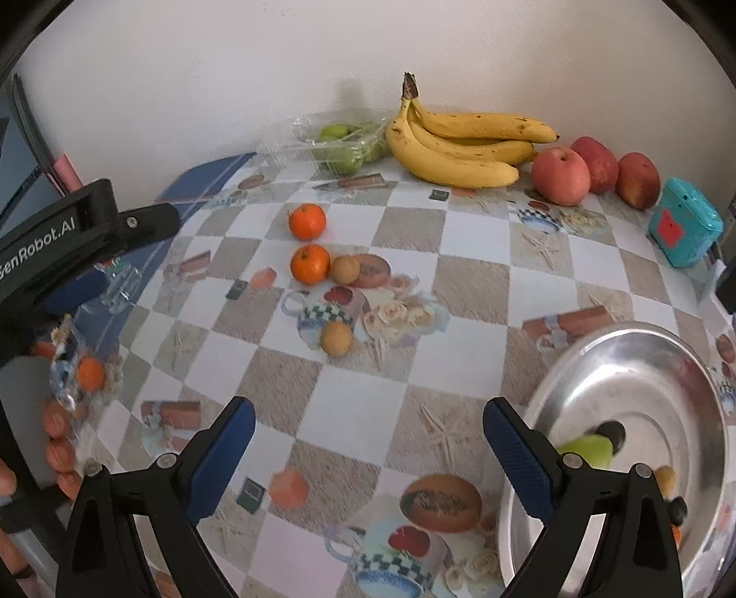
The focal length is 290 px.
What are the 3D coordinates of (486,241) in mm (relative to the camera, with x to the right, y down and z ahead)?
(112, -56, 257)

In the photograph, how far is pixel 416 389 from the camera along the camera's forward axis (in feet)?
0.638

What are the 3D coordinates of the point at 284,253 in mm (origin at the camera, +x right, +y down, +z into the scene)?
(-88, -49, 301)

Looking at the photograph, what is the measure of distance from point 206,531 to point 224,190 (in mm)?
484

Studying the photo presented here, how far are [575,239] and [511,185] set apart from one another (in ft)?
0.359

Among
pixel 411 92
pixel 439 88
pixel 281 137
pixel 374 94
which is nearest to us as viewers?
pixel 411 92

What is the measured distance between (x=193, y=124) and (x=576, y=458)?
2.510 ft

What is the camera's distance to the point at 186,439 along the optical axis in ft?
0.645

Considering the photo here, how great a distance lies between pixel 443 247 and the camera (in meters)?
0.262

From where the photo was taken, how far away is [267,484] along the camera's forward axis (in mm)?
169

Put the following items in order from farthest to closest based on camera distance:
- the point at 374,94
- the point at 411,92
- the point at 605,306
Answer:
the point at 374,94, the point at 411,92, the point at 605,306

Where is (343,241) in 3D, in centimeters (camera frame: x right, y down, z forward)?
(-2.5, -5.9, 29.2)

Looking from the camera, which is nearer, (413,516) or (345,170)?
(413,516)

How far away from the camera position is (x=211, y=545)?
0.140 meters

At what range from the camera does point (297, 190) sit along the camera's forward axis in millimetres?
368

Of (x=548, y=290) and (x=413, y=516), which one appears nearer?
(x=413, y=516)

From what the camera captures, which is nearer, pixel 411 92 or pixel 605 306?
pixel 605 306

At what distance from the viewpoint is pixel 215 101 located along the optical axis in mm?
434

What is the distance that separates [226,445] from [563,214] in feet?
1.160

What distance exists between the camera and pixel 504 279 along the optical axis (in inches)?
9.08

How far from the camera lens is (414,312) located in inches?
9.09

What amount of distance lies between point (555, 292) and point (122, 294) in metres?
0.534

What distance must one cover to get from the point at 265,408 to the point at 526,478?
19.2 cm
